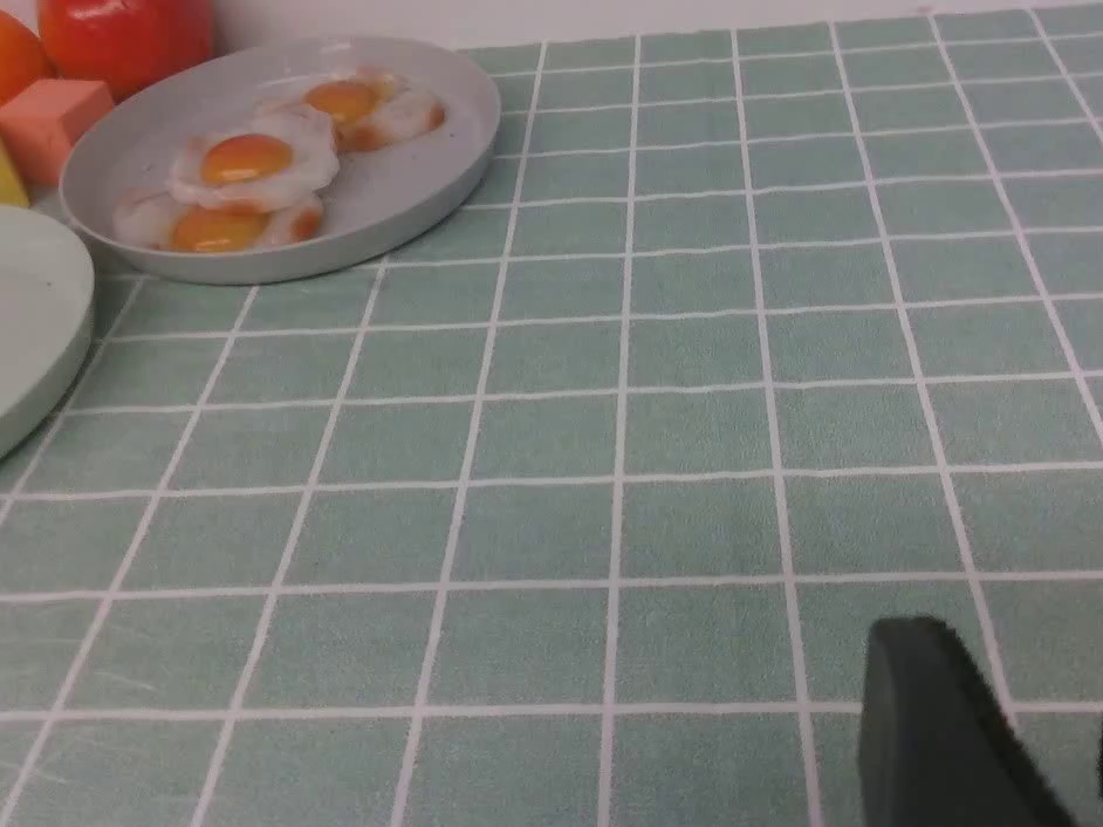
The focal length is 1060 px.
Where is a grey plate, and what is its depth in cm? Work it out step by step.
Location: (401, 185)
Endpoints: (64, 205), (498, 118)
Span in the image = sqrt((498 - 64)^2 + (205 - 118)^2) = 443 px
Real span ≈ 18.5 cm
Distance = focal length * real span / span in the image = 1060 * 18.5 / 443 = 44.3 cm
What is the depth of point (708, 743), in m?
0.260
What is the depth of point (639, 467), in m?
0.329
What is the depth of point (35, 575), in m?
0.323
